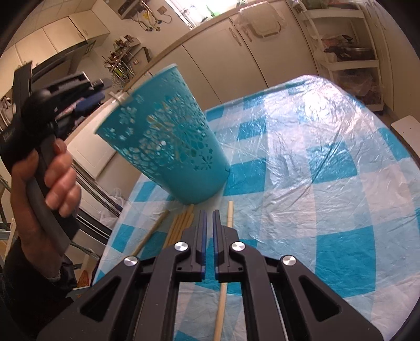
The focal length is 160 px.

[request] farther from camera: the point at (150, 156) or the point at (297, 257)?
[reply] the point at (150, 156)
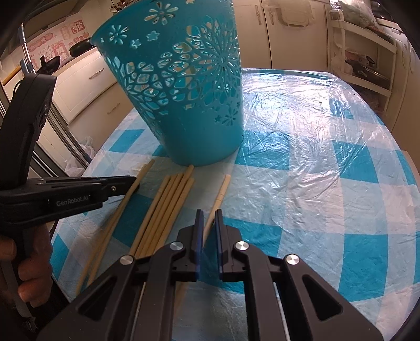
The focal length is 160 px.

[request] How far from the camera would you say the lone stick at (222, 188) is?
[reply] 5.8 inches
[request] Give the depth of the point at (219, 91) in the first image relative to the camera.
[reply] 41.1 inches
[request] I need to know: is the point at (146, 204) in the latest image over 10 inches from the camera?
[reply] no
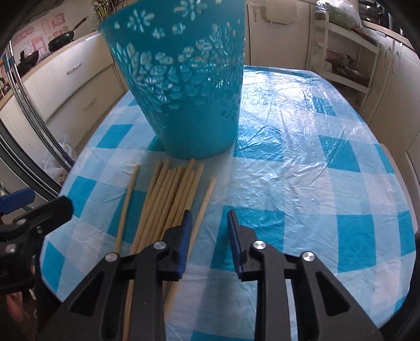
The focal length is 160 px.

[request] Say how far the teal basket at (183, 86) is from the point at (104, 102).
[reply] 54.0 inches
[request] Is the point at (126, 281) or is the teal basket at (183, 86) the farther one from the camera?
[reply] the teal basket at (183, 86)
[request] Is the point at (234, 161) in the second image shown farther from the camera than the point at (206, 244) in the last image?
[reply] yes
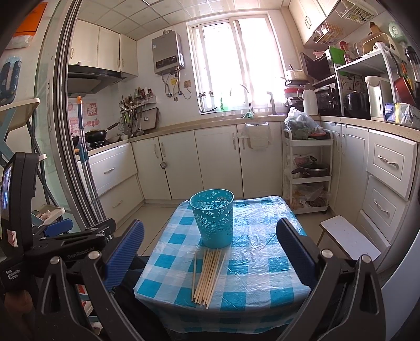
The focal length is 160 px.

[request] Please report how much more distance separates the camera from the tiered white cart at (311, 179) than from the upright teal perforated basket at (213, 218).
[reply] 23.3 inches
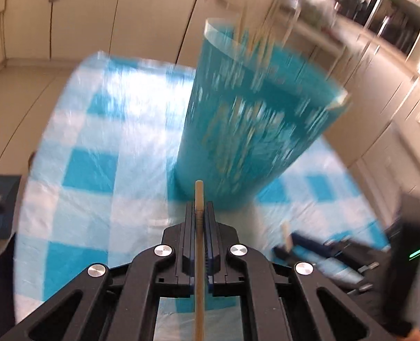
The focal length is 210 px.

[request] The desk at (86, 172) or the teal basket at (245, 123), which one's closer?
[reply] the teal basket
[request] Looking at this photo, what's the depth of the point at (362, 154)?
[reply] 29.9 inches
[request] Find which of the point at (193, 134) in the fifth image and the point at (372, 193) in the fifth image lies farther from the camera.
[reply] the point at (372, 193) in the fifth image
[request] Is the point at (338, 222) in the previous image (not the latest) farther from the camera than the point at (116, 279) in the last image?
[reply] yes
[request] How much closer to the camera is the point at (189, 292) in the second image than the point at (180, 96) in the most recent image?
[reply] 9.5 inches
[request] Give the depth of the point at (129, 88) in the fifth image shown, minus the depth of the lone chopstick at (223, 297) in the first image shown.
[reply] 7.4 inches
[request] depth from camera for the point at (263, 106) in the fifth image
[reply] 4.9 inches
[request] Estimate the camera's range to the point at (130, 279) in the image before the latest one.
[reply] 15.4 inches
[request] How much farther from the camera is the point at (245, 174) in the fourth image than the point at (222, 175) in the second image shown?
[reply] 48.6 inches
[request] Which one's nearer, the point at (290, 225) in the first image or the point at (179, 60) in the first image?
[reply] the point at (290, 225) in the first image
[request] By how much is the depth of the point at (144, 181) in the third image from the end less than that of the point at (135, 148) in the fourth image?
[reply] 54.0 inches
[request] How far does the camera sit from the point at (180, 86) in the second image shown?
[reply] 3.8 inches
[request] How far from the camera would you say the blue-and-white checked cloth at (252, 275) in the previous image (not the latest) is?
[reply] 13.6 inches
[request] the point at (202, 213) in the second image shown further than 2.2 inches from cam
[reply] yes
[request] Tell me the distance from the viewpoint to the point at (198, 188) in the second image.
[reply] 6.1 inches
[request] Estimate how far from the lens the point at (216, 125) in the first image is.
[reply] 13.9 inches
